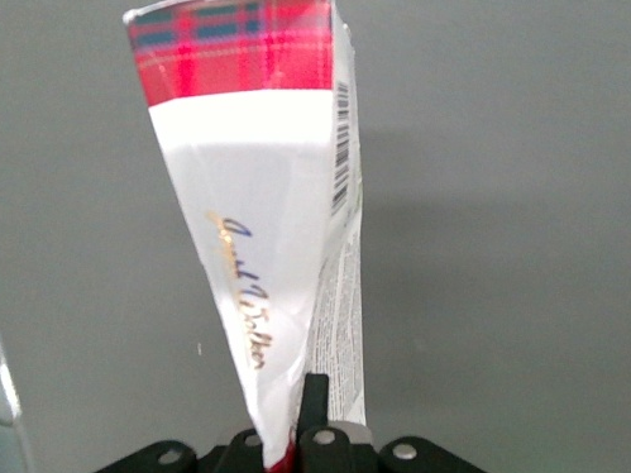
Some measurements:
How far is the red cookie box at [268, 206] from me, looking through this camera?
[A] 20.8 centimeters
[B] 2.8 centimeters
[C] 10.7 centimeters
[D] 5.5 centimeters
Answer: [C]
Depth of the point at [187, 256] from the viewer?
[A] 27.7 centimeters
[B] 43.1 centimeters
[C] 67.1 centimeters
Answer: [B]
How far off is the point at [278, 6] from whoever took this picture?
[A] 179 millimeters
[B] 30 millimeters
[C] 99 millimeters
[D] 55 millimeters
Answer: [C]
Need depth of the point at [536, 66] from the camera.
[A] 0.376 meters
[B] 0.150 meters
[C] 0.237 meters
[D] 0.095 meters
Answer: [A]
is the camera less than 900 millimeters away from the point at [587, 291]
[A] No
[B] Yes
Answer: [B]
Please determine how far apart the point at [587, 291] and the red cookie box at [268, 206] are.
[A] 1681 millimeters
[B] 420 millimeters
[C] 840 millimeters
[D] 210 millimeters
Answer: [B]
